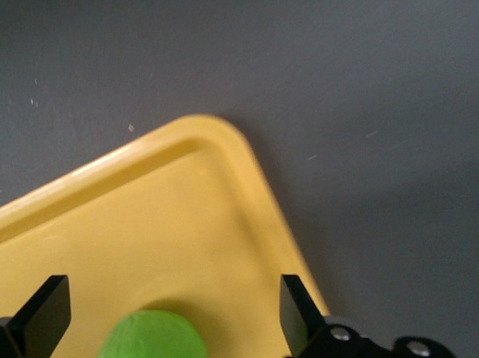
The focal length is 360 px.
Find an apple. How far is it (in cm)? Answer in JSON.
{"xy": [150, 357], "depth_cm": 20.5}
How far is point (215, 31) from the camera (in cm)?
25.6
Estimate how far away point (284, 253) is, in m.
0.235
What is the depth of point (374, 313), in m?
0.258
